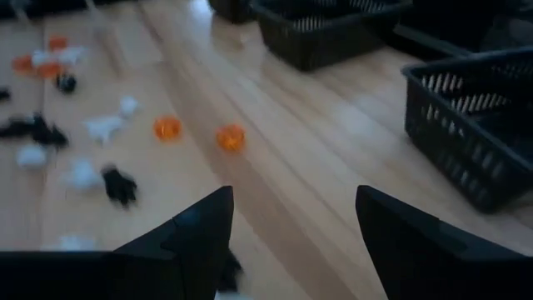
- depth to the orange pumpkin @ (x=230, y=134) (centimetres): 21.5
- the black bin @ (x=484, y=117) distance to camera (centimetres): 23.2
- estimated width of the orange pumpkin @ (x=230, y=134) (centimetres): 2.2
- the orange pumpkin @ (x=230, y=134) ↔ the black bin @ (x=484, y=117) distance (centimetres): 21.8
